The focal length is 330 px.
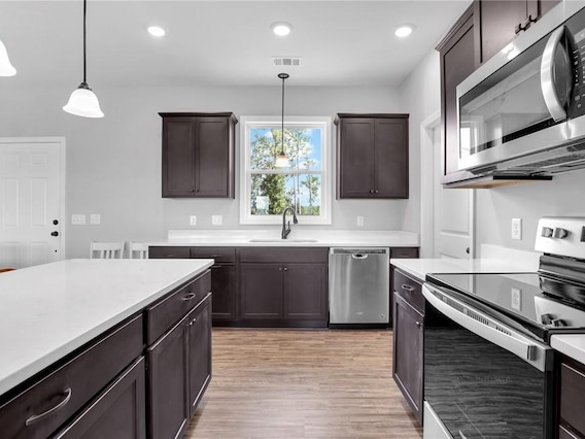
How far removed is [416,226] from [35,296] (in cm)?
327

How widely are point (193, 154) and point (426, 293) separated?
3.08 m

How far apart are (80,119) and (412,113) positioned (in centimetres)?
406

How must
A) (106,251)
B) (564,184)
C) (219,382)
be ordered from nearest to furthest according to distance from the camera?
1. (564,184)
2. (219,382)
3. (106,251)

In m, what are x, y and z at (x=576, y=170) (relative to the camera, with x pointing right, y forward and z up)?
(1.28, 1.48, 0.22)

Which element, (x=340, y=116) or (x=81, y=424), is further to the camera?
(x=340, y=116)

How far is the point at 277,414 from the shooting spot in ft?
6.50

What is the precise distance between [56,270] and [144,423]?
37.9 inches

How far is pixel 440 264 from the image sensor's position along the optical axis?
6.49 ft

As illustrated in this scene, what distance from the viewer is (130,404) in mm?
1103

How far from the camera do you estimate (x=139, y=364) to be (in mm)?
1163

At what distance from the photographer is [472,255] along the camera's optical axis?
2391 mm

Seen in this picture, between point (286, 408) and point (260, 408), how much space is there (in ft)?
0.55

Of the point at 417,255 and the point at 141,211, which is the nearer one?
the point at 417,255

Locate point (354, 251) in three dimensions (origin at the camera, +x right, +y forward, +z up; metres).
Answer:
(0.65, 3.42, -0.34)

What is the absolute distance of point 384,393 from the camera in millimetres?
2220

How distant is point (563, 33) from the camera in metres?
1.01

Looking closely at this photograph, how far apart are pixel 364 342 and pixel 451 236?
126cm

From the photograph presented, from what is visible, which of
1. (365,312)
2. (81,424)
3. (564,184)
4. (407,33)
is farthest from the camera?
(365,312)

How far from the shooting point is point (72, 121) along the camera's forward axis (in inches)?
166

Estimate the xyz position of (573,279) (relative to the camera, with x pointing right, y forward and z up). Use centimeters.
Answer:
(114, 132, -24)

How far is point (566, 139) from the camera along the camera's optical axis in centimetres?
101

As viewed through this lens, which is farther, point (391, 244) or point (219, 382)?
point (391, 244)
